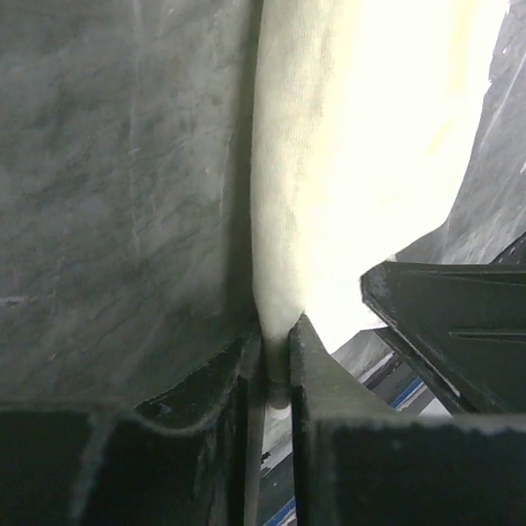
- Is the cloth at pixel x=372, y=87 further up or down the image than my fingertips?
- up
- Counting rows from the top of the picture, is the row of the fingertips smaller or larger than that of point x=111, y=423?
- smaller
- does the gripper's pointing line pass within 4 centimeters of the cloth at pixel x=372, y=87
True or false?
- false
